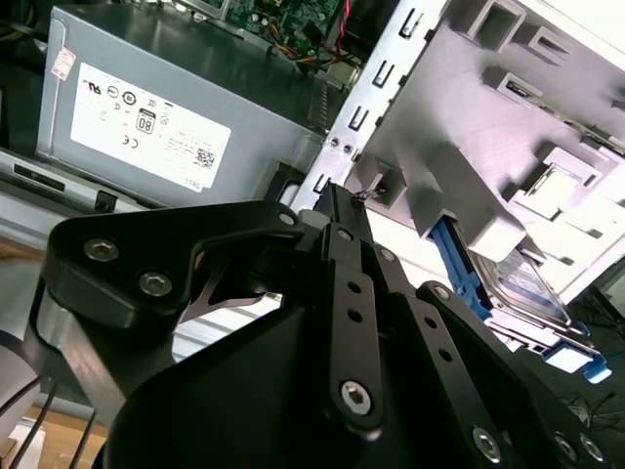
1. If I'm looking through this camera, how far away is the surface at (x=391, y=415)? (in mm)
71 mm.
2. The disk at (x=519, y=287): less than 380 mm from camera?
Yep.
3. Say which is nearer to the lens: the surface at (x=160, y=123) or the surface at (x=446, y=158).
The surface at (x=160, y=123).
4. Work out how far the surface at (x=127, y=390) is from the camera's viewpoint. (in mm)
65 mm.
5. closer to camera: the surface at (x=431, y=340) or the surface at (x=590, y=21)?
The surface at (x=431, y=340).
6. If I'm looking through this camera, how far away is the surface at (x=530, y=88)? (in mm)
302 mm.
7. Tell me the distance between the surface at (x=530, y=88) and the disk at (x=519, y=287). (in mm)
157 mm.
